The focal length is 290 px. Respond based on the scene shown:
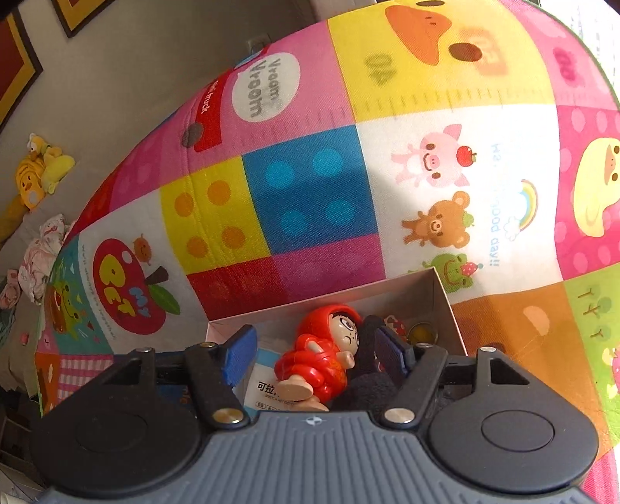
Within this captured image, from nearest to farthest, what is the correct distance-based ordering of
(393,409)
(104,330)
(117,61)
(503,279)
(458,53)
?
(393,409) → (458,53) → (503,279) → (104,330) → (117,61)

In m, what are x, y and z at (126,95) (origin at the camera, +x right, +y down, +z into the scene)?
(-0.707, -0.610, 0.832)

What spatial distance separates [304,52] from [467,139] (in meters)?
0.167

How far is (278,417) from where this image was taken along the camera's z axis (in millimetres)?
57

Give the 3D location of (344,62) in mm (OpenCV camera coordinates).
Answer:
(30, -165, 211)

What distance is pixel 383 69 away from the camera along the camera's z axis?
203 mm

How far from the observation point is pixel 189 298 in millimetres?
299

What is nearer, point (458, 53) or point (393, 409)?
point (393, 409)

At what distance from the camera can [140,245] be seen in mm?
283

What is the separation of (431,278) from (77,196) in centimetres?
123.4

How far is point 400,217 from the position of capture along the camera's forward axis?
24.3 cm

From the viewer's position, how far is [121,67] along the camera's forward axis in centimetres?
75.4

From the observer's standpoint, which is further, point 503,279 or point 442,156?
point 503,279

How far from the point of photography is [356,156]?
0.225 m

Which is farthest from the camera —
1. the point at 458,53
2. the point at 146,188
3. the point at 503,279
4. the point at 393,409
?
the point at 146,188

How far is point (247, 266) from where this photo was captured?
0.907ft

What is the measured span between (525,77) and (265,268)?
313 mm

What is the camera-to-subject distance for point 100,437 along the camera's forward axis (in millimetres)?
40

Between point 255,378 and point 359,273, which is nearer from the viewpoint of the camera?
point 255,378

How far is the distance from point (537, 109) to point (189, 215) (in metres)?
0.346

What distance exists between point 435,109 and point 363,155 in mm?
75

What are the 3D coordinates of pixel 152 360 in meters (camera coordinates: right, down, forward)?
(-0.047, 0.032, 0.073)

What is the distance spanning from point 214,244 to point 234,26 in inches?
35.99
